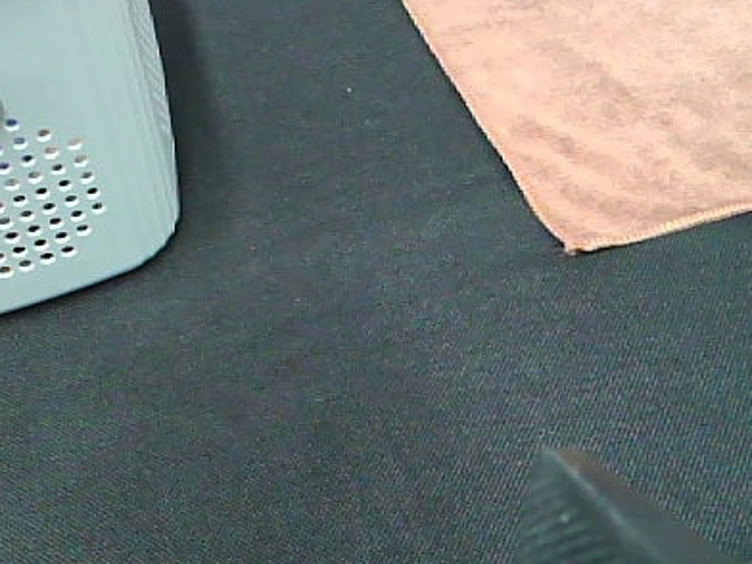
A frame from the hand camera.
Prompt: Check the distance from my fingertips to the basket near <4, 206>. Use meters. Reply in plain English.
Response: The basket near <4, 206> is located 0.317 m from the end effector's fingertips.

